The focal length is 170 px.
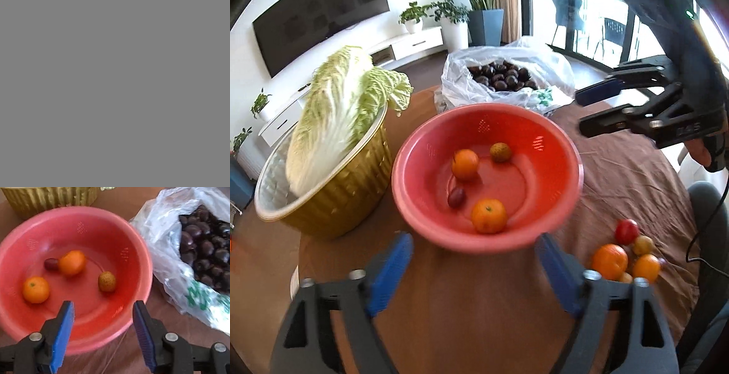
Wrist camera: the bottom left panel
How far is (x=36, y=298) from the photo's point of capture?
194mm

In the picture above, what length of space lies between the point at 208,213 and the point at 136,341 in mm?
252

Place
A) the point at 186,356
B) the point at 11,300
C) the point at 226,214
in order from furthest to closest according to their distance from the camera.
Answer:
the point at 226,214, the point at 11,300, the point at 186,356

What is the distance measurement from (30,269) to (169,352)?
0.22 meters

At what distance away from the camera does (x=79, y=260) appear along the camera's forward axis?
0.729 ft

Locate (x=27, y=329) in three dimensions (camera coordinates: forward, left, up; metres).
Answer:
(0.151, 0.087, -0.052)

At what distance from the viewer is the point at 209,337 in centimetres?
20.1

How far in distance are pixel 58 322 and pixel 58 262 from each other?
151mm

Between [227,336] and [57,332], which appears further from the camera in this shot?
[227,336]

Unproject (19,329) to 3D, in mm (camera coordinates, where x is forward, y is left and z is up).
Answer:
(143, 92, -50)

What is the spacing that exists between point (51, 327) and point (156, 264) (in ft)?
0.46

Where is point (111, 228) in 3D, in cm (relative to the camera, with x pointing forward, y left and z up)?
(22.2, 0.4, 7.0)

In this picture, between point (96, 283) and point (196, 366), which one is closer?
point (196, 366)

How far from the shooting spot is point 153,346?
0.08 metres

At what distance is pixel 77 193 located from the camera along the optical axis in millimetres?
254

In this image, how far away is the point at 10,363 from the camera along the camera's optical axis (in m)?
0.06

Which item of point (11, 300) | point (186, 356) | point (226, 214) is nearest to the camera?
point (186, 356)

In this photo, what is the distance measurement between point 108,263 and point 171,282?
0.318 ft

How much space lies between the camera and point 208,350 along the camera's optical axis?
78 millimetres

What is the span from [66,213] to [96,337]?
175mm

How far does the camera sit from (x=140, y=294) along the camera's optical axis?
168mm

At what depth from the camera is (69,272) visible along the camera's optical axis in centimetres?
22.2
